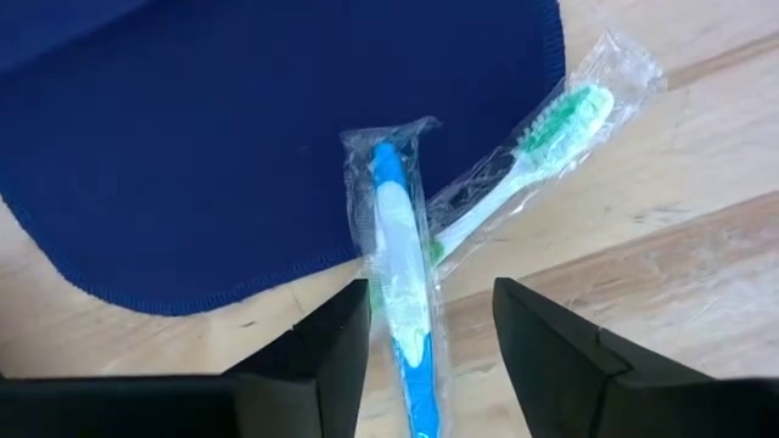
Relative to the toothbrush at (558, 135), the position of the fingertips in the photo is lower.
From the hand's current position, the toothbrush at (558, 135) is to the right.
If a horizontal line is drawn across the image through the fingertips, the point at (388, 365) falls below it.
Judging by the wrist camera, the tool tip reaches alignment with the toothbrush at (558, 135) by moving up.
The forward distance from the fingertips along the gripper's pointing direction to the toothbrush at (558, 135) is 2.3 centimetres.
